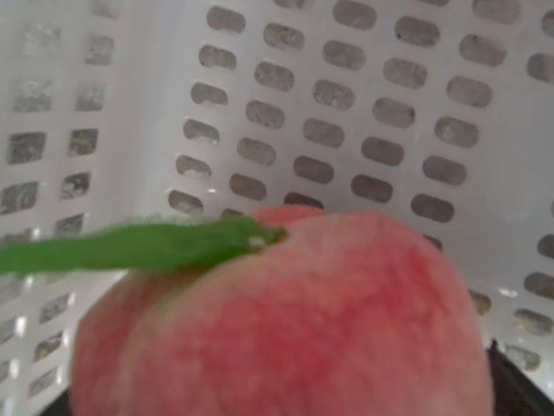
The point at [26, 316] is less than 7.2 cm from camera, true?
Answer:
no
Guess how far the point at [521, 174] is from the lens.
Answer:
10.3 cm
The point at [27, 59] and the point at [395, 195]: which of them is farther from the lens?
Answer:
the point at [395, 195]
